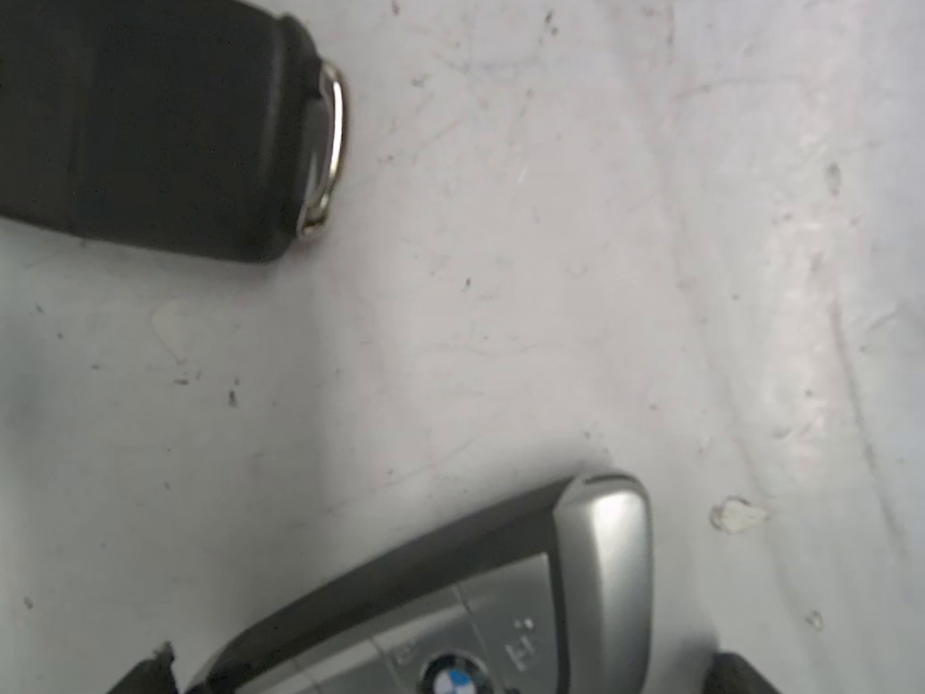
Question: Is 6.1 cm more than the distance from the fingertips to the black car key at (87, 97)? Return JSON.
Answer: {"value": false}

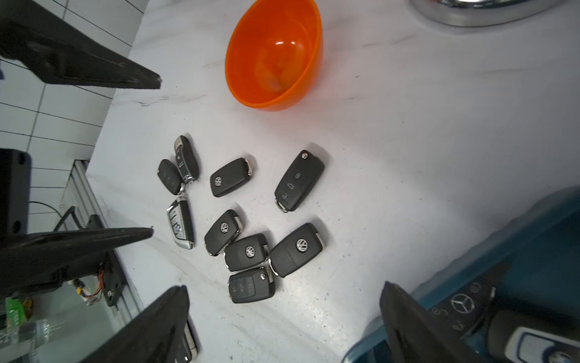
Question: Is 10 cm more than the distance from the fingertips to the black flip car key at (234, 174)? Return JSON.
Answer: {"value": false}

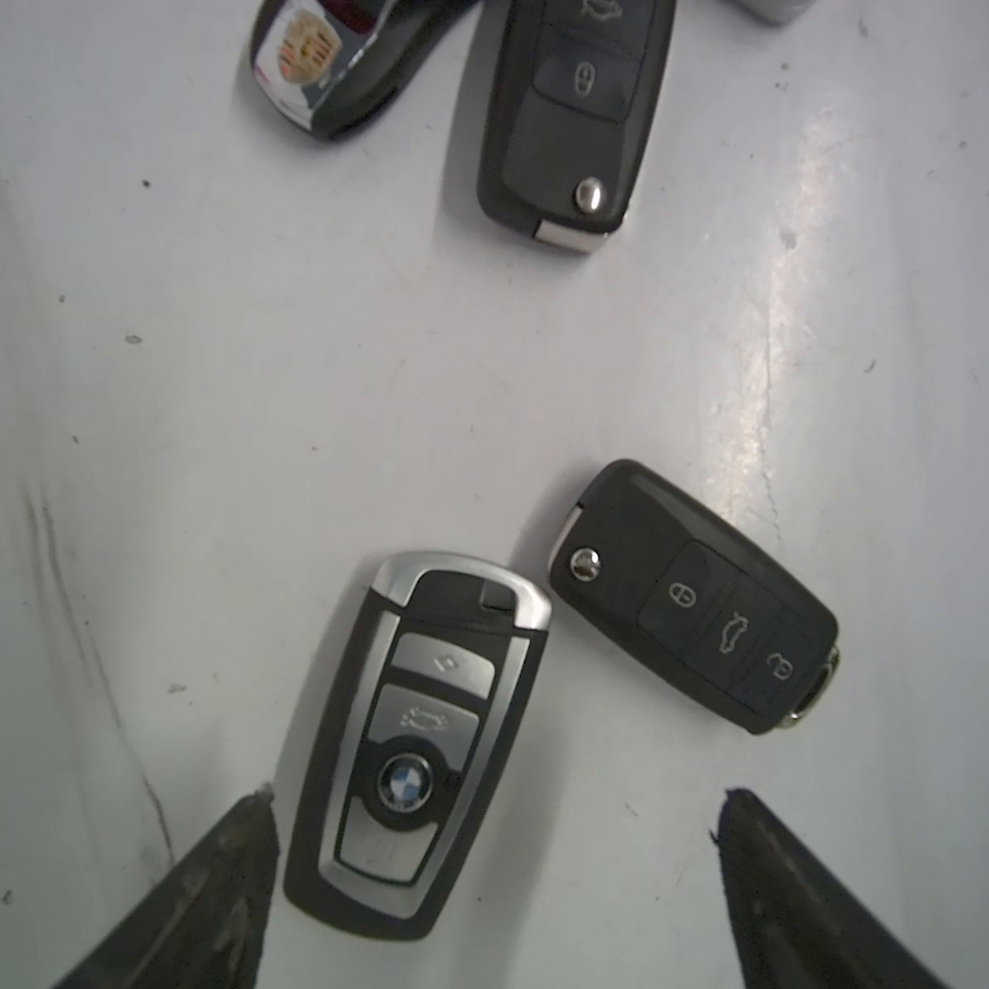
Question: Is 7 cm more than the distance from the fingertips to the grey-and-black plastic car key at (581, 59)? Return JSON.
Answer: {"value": false}

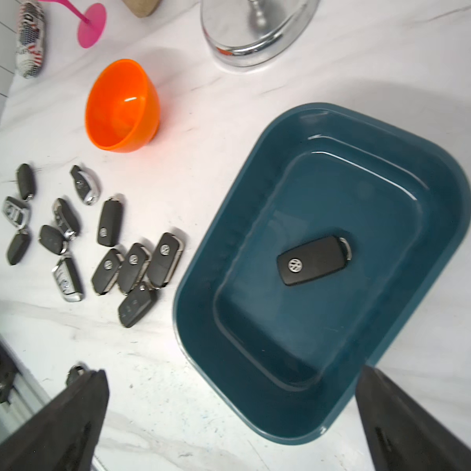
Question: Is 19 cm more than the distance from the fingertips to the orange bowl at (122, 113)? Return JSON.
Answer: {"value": false}

